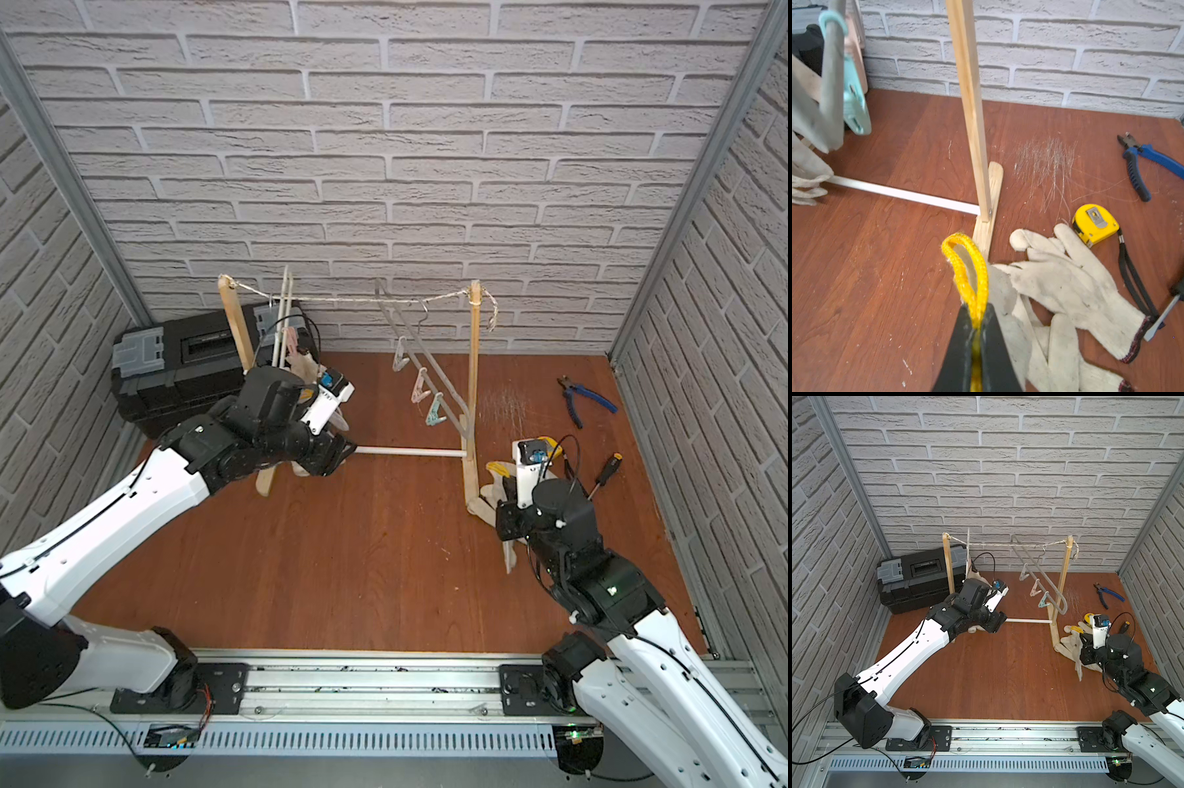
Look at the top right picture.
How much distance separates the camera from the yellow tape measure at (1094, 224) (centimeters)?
The yellow tape measure at (1094, 224) sits about 34.5 centimeters away.
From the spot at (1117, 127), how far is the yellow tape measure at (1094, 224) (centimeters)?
27.6 centimeters or so.
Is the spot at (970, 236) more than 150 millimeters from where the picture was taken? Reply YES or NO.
YES
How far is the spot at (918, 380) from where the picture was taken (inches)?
About 10.1 inches.
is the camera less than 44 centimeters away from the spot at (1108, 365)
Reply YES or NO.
YES
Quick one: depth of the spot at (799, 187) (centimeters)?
The camera is 35.7 centimeters from the spot at (799, 187).
